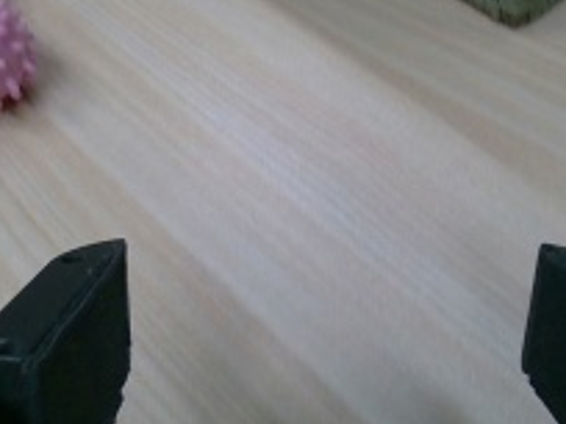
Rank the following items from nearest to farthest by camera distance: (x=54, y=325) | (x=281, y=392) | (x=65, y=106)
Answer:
(x=54, y=325), (x=281, y=392), (x=65, y=106)

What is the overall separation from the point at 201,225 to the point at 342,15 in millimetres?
84

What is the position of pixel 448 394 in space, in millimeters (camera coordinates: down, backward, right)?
(39, -127, 35)

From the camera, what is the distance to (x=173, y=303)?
14.3 centimetres

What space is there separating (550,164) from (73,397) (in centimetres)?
13.0

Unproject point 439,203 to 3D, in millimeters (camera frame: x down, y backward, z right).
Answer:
(-2, -152, 39)

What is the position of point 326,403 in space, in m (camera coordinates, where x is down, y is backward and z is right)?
(0.041, -0.128, 0.009)

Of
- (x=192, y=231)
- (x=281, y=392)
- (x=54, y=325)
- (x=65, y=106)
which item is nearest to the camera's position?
(x=54, y=325)

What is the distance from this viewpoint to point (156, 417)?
0.423 feet

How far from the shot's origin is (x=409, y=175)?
157 millimetres

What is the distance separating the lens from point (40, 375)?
0.064 meters

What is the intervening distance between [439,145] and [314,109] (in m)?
0.036

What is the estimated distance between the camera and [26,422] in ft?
0.210

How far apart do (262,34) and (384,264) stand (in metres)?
0.086

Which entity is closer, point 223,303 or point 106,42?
point 223,303

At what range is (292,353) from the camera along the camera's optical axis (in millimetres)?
134

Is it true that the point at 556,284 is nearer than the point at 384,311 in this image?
Yes

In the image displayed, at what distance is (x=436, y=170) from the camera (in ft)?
0.516

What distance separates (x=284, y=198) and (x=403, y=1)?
0.080 m

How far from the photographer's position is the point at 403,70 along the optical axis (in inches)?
6.92

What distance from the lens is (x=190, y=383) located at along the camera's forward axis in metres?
0.132

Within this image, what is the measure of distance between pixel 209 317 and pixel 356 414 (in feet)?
0.131

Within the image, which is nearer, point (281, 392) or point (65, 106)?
point (281, 392)
